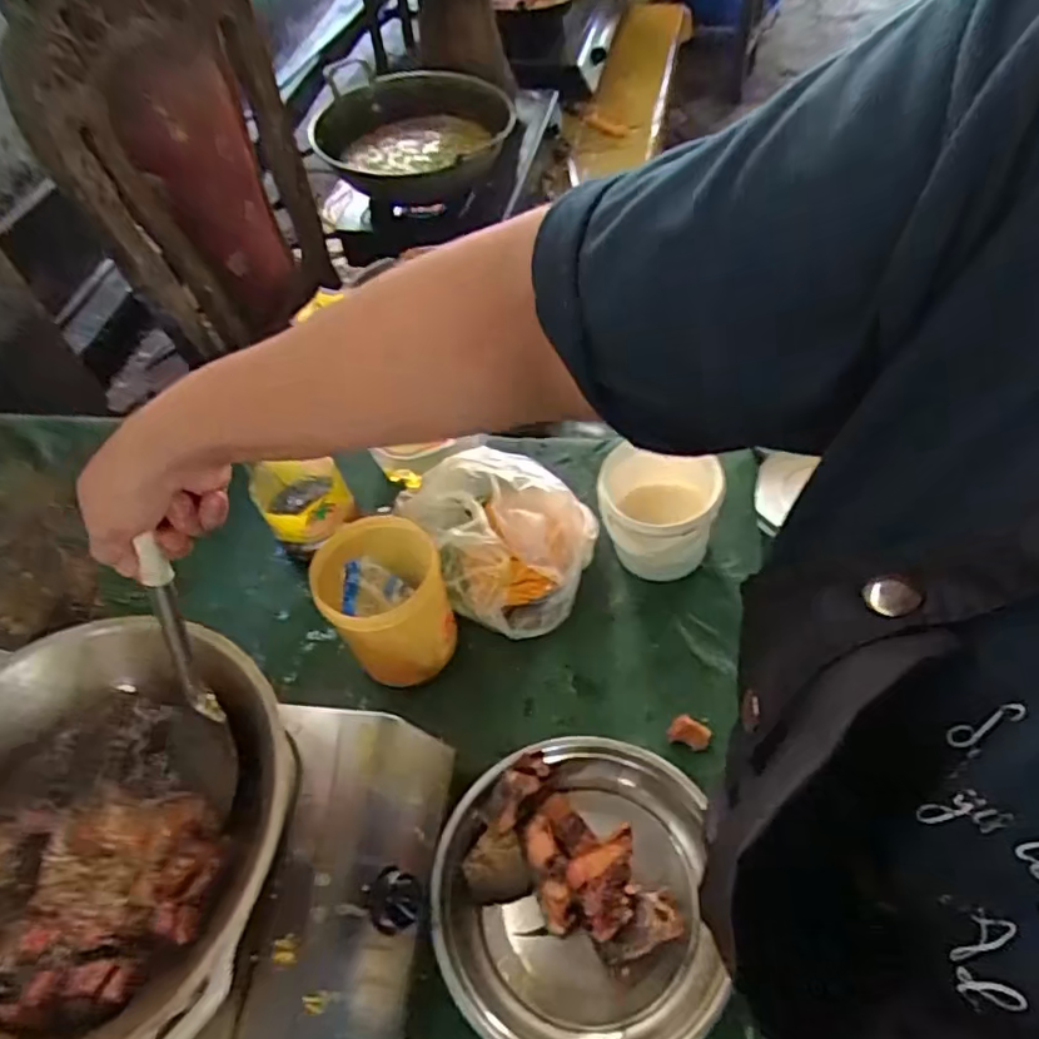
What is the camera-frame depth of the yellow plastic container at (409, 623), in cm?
75.2
